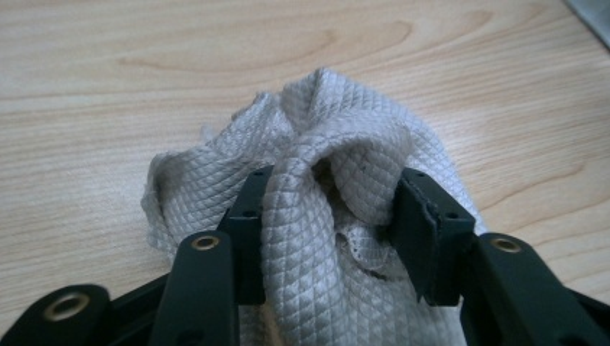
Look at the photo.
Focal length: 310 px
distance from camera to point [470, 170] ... 13.5 cm
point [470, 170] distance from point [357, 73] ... 6.7 cm
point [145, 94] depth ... 13.2 cm
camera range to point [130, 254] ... 10.9 cm
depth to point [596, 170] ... 14.2 cm
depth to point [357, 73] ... 14.8 cm
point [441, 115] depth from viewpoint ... 14.4 cm
